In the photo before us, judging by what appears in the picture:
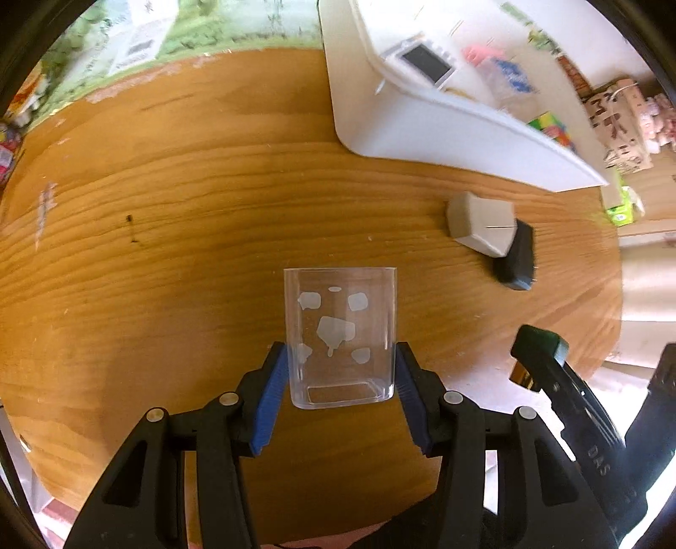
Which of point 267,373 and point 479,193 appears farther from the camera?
point 479,193

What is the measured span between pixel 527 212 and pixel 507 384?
0.173 meters

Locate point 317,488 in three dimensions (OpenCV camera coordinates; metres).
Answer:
(-0.016, 0.156, 0.150)

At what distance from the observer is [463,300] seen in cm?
18.1

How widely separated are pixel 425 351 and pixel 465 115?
0.150 metres

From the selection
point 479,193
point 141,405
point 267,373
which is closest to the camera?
point 267,373

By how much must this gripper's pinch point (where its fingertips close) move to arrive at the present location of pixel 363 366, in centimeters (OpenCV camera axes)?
(1.2, 0.5, -1.3)

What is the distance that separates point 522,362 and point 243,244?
0.622 ft

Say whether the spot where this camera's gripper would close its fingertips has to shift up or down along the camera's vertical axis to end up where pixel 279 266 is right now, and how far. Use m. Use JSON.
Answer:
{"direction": "up", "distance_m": 0.044}

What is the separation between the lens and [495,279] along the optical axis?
0.626 feet

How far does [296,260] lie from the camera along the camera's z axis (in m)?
0.150

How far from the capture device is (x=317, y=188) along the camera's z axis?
0.153 meters

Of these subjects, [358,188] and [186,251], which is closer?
[186,251]

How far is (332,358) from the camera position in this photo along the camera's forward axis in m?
0.118

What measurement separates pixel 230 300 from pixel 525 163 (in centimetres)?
23.4

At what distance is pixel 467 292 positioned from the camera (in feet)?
0.596

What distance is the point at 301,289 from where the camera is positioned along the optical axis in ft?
0.387

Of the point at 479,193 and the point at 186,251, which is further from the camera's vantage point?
the point at 479,193

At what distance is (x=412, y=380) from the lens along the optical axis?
86 mm

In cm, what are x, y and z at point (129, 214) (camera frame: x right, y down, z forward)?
(-13.3, -4.3, 12.1)

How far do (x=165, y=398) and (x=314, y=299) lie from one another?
0.392ft

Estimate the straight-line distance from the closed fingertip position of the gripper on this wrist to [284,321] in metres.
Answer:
0.038

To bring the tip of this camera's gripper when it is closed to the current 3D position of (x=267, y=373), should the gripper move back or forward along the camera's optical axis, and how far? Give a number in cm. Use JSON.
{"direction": "back", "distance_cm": 4.2}

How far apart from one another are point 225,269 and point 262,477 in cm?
14.7

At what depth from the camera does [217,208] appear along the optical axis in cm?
13.7

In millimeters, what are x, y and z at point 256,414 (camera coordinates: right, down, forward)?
(-25, 40, 69)

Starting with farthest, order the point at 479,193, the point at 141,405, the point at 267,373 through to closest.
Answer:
the point at 479,193 → the point at 141,405 → the point at 267,373
